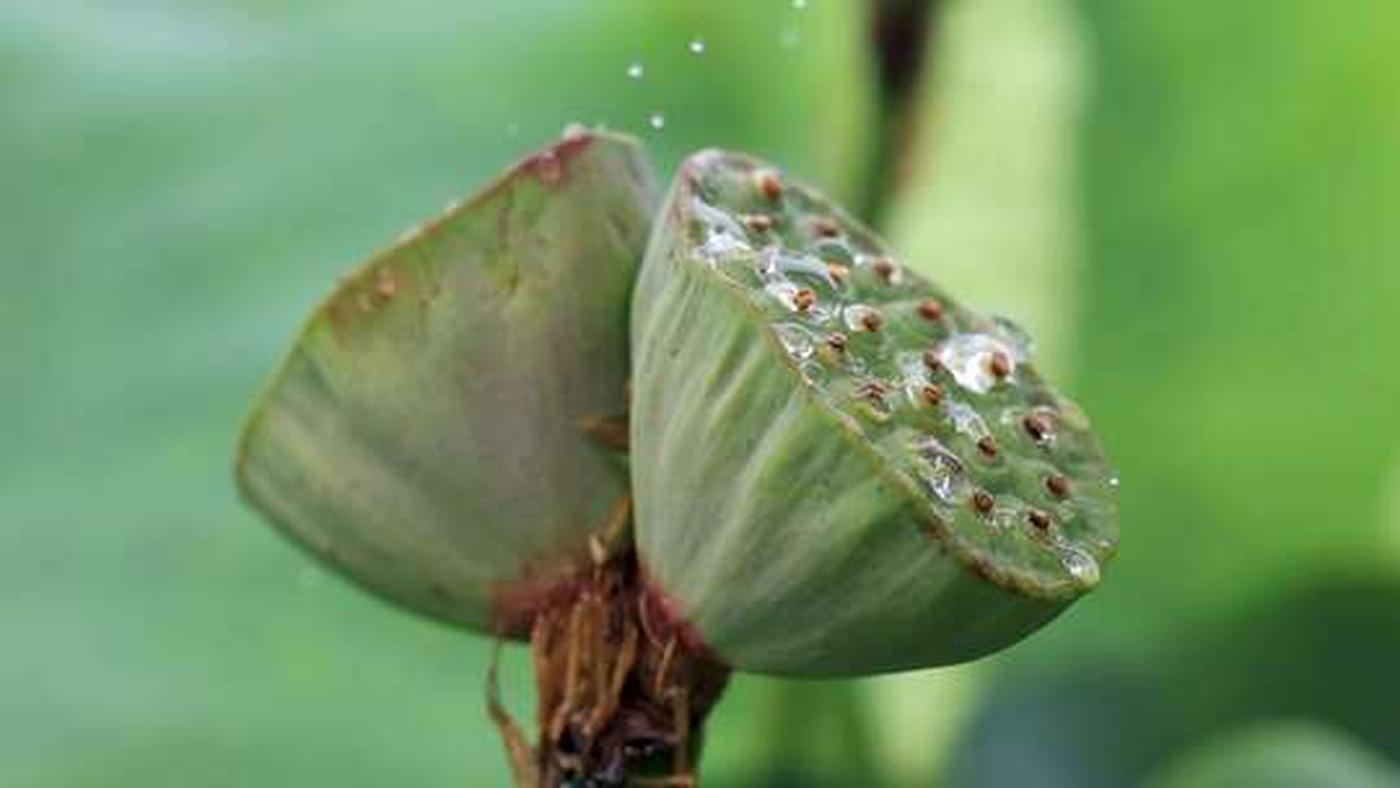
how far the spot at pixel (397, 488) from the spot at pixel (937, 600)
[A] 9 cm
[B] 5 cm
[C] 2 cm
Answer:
[A]
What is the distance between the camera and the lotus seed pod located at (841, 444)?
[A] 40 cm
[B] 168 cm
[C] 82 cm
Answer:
[A]
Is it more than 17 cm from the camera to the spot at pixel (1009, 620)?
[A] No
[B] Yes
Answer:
[B]
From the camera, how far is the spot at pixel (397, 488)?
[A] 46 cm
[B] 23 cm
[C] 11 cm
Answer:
[A]
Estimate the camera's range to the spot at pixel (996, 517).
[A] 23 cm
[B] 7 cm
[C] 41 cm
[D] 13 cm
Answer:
[C]
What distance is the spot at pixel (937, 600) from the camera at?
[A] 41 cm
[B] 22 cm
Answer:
[A]
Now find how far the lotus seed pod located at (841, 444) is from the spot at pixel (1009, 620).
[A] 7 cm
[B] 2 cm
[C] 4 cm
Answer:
[C]
